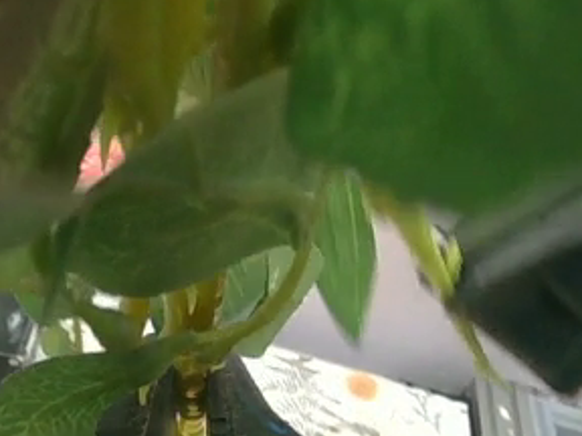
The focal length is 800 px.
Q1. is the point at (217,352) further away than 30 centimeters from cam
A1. No.

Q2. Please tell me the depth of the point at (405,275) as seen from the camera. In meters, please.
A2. 0.871 meters, roughly.

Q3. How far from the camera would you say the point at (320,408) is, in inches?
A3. Maybe 32.6 inches.

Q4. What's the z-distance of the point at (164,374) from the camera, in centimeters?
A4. The depth is 11.4 centimeters.

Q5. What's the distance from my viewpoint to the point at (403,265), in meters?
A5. 0.865 meters from the camera.

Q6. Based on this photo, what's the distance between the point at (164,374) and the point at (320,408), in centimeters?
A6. Roughly 73.7 centimeters.

